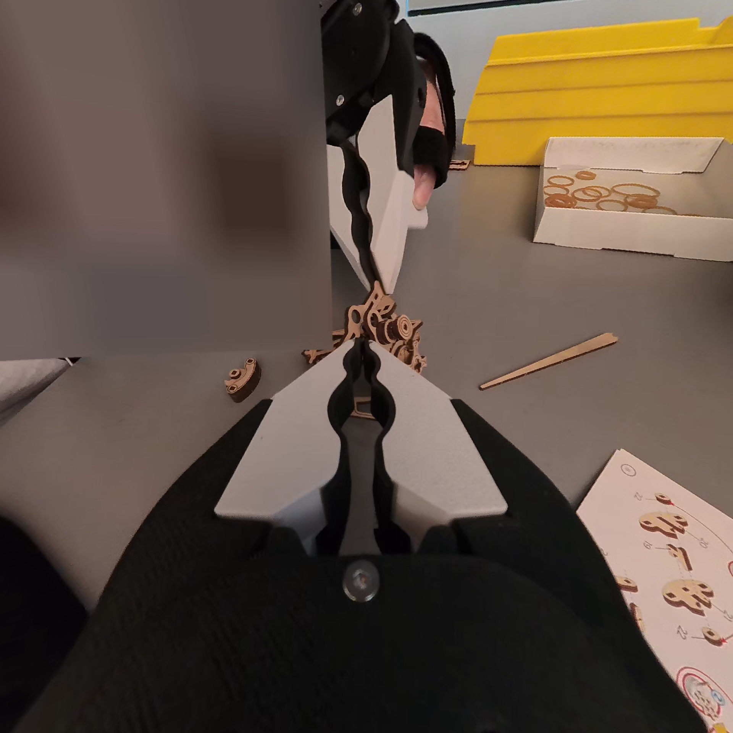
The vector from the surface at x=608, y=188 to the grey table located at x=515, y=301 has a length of 233 mm.
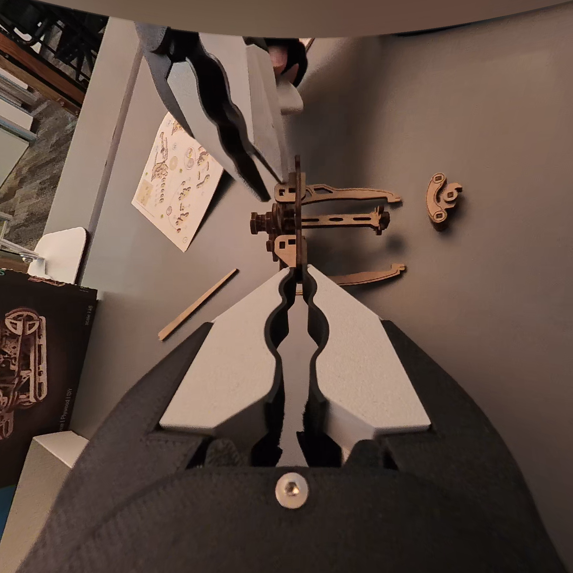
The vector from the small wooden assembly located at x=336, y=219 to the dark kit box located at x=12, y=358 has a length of 332 mm.
